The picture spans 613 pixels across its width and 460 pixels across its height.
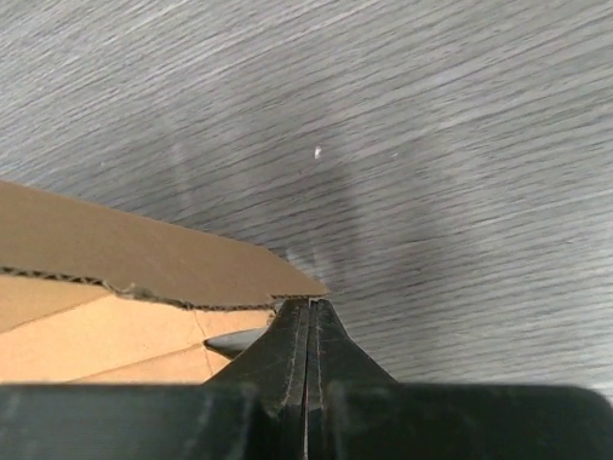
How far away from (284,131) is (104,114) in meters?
0.080

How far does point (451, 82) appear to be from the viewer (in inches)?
5.63

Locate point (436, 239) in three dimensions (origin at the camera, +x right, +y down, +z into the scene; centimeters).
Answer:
(4.0, 0.3, 14.5)

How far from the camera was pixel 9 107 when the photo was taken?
21.3 centimetres

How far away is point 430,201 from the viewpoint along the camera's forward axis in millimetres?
145

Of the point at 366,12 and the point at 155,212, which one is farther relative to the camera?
the point at 155,212

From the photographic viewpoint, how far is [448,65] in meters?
0.143

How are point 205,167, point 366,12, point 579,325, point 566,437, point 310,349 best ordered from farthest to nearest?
point 205,167 > point 366,12 > point 579,325 > point 310,349 > point 566,437

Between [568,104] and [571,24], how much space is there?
0.022 metres

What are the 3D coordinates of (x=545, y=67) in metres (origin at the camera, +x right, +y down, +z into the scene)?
(0.067, -0.046, 0.133)

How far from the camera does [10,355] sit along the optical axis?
220mm

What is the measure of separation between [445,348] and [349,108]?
8.2cm

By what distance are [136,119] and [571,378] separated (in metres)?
0.175

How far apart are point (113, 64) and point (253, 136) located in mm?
70

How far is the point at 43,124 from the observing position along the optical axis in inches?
8.09

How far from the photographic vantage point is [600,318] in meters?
0.128

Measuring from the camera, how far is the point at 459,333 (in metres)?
0.142

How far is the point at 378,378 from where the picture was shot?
0.084 metres

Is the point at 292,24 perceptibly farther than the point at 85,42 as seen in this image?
No

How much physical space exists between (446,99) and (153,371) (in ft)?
0.489

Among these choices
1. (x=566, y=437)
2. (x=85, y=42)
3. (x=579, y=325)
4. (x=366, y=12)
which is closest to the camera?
(x=566, y=437)

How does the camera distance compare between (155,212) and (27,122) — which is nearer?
(155,212)

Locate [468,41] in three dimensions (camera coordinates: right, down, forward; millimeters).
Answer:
(48, -56, 141)
